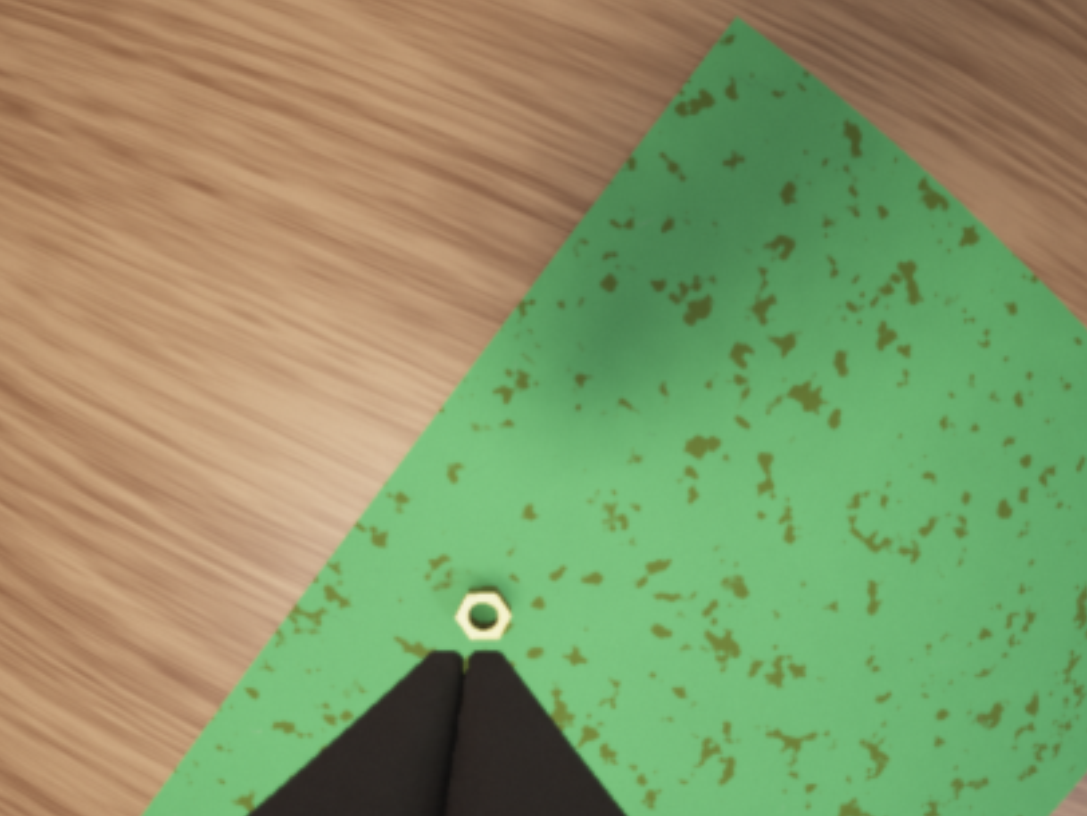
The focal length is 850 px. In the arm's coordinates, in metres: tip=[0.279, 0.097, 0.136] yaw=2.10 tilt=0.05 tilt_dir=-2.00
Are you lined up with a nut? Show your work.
Nut: at (472, 622)
Going straight down, the gripper lands at: (495, 541)
Offset right in the image ≈ -0.007 m
Offset up in the image ≈ -0.022 m
Image right, in the arm's axes = (cos(yaw), sin(yaw)) = (cos(2.10), sin(2.10)) = (-0.505, 0.863)
Image up, in the arm's axes = (-sin(yaw), cos(yaw)) = (-0.863, -0.505)
Move = offset right × image right + offset up × image up = -0.007 × (-0.505, 0.863) + (-0.022) × (-0.863, -0.505) = (0.023, 0.005) m
New position = tip + move = (0.279, 0.097) + (0.023, 0.005) = (0.302, 0.102) m
Distance to move = √(0.023² + 0.005²) = 0.024 m
Lined up (within 0.02 m)? 0.024 ≥ 0.02, so no
